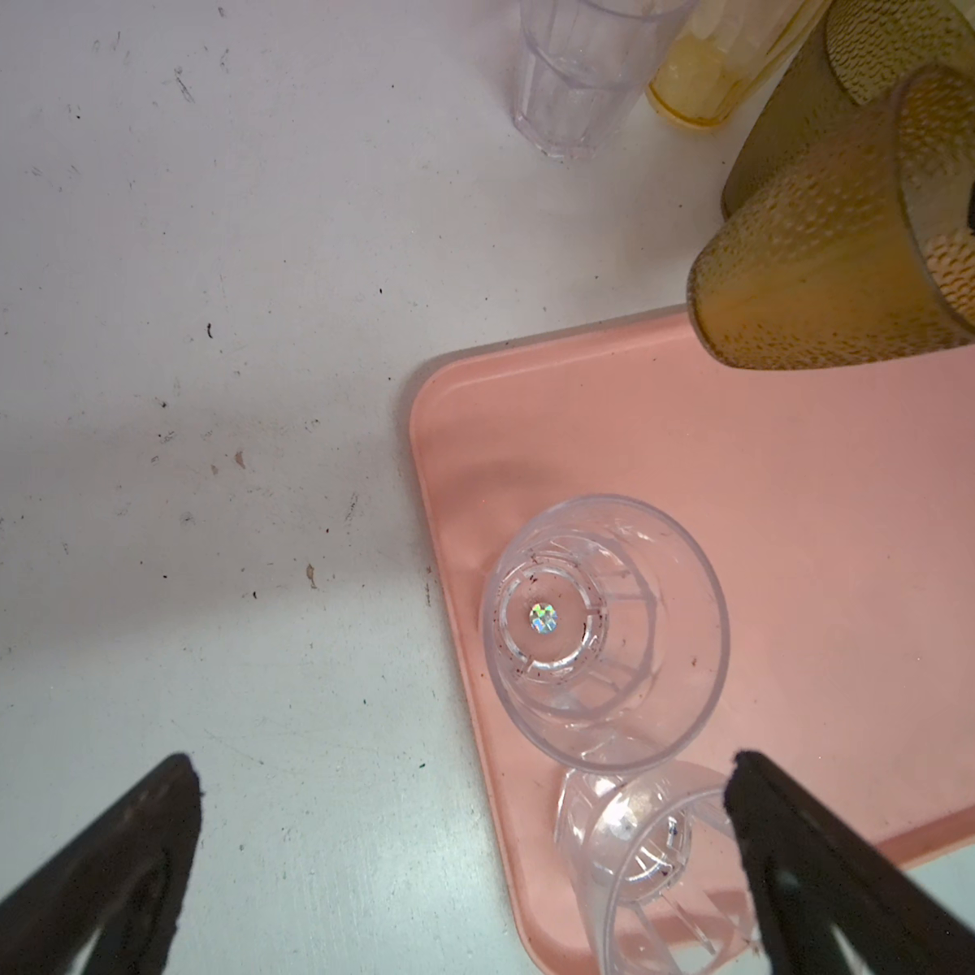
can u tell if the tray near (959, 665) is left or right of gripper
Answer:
right
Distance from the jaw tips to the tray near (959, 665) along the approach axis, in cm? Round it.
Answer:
15 cm
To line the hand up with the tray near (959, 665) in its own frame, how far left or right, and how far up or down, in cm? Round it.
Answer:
right by 26 cm, then down by 12 cm
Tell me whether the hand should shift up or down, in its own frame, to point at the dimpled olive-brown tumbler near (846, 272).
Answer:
up
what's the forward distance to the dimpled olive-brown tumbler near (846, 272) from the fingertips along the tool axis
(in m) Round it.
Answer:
0.10 m
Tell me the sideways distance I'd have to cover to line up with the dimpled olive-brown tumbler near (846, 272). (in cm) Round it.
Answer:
right by 11 cm
